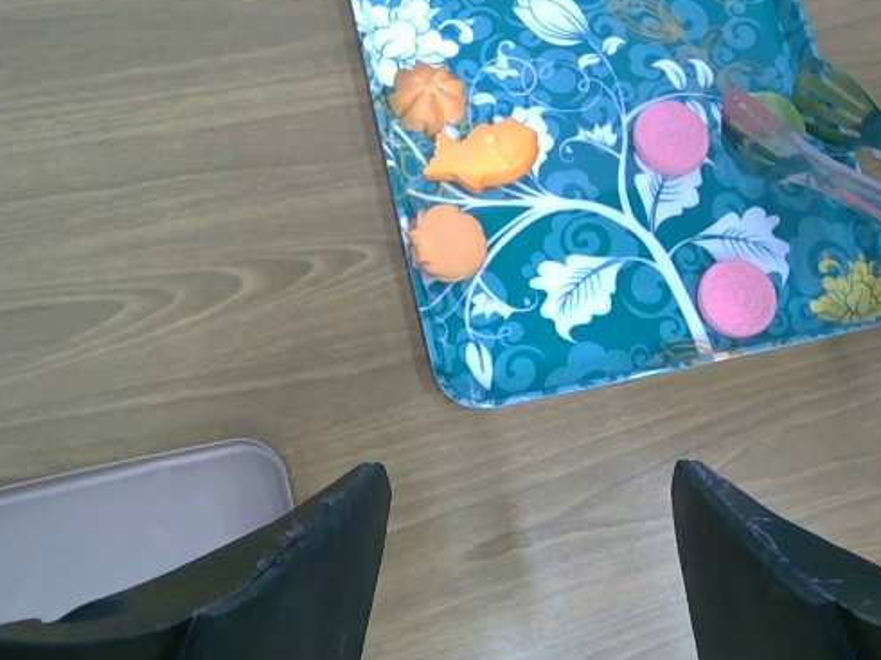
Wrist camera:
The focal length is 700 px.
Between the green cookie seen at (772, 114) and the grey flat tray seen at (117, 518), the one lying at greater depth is the green cookie.
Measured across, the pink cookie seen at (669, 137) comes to 4.5 cm.
